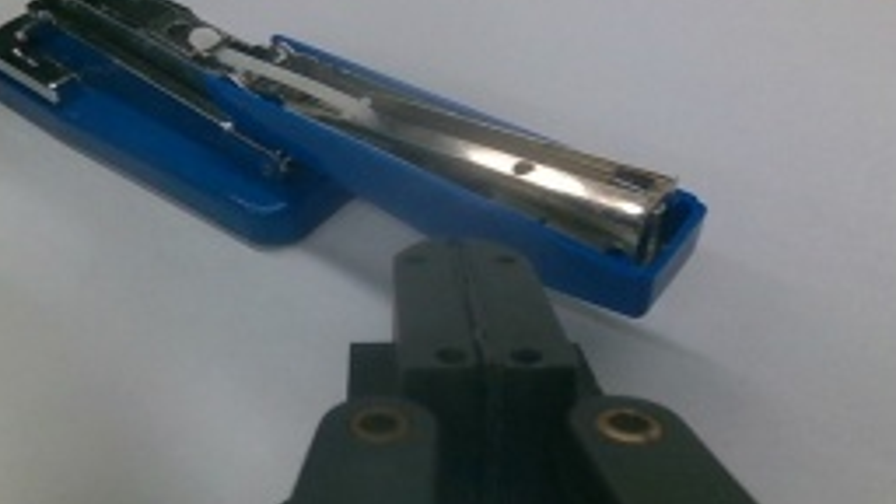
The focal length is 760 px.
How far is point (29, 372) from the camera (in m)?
0.162
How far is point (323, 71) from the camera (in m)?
0.179
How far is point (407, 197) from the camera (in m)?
0.156
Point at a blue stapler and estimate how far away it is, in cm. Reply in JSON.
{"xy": [267, 131], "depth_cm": 17.7}
